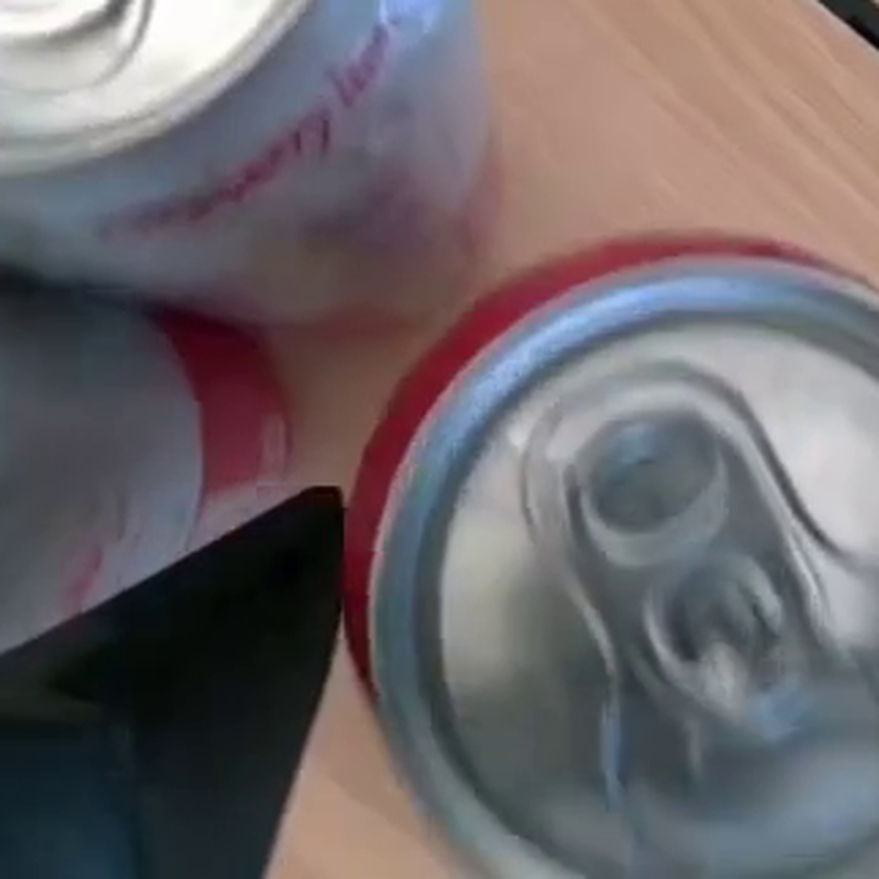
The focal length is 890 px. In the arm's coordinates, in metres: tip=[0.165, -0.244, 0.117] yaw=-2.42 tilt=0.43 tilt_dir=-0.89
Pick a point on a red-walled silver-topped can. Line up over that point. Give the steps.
Red-walled silver-topped can: at (713, 577)
Where the gripper would land: (642, 537)
Error right in the picture ≈ 0.001 m
Error up in the picture ≈ 0.002 m
Picture right, in the arm's axes = (cos(yaw), sin(yaw)) = (cos(-2.42), sin(-2.42)) = (-0.751, -0.661)
Picture up, in the arm's axes = (-sin(yaw), cos(yaw)) = (0.661, -0.751)
Move = error right × picture right + error up × picture up = 0.001 × (-0.751, -0.661) + 0.002 × (0.661, -0.751) = (0.001, -0.002) m
Goal = tip + move = (0.165, -0.244) + (0.001, -0.002) = (0.166, -0.246) m
Distance to move = √(0.001² + (-0.002)²) = 0.002 m
Lined up already (within 0.02 m)? 0.002 < 0.02, so yes
